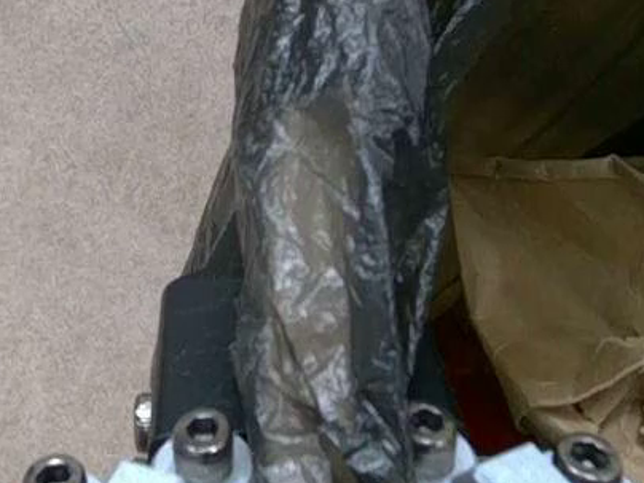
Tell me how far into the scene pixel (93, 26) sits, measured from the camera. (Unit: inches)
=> 25.5
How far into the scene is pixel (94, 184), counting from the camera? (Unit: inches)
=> 22.7
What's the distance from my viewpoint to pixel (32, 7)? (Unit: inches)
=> 25.9
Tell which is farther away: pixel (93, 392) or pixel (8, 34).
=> pixel (8, 34)
